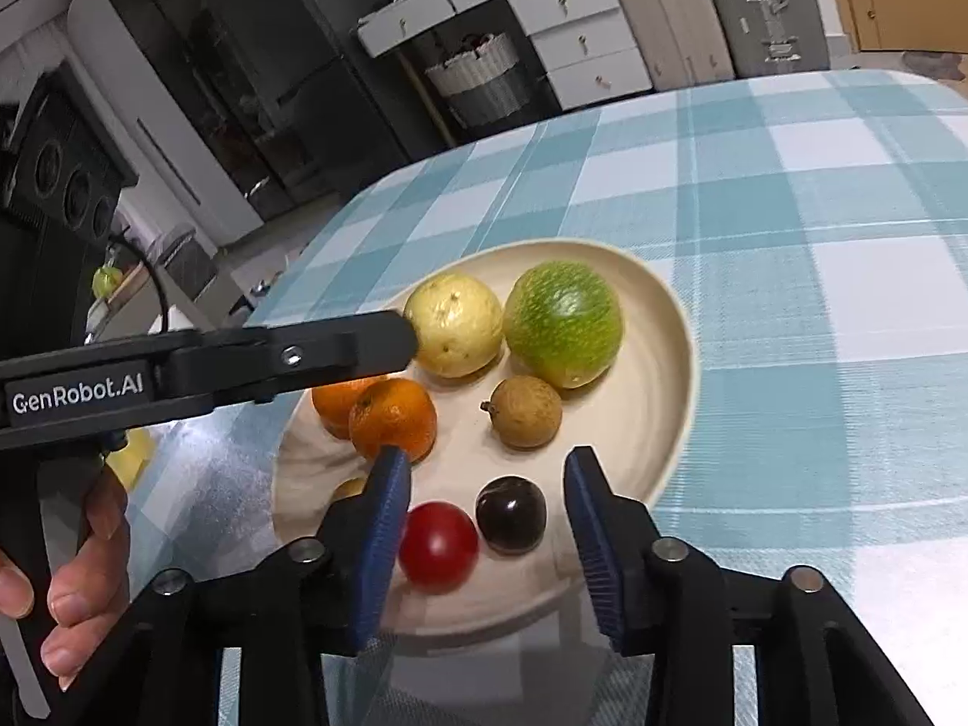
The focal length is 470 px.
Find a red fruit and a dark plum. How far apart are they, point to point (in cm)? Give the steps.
Red fruit: pixel (438, 547), depth ≈ 14.2 cm
Dark plum: pixel (511, 514), depth ≈ 14.3 cm
Gap across the image ≈ 2.6 cm
Depth gap = 14.3 - 14.2 = 0.1 cm
Total distance = √(gap across the image² + depth gap²) = √(2.6² + 0.1²) = 2.6 cm
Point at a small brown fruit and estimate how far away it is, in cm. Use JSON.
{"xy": [525, 412], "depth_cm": 16.8}
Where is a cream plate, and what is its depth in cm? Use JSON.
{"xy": [663, 352], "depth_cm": 17.6}
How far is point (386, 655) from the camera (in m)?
0.147
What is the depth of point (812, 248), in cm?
18.7
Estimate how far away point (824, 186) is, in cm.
20.9
